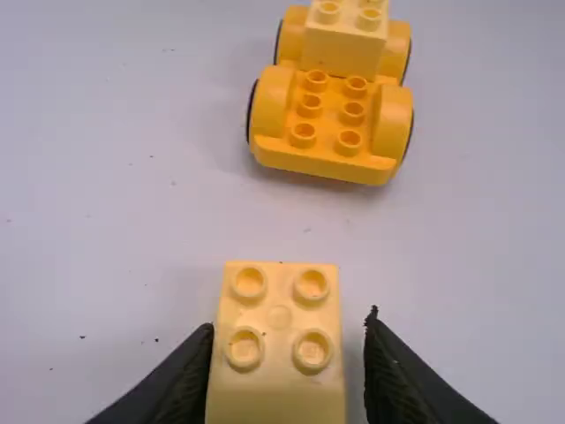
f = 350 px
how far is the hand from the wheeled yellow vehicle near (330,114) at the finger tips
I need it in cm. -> The gap is 7.9cm.
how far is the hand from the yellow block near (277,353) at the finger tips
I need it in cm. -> The gap is 1.5cm.
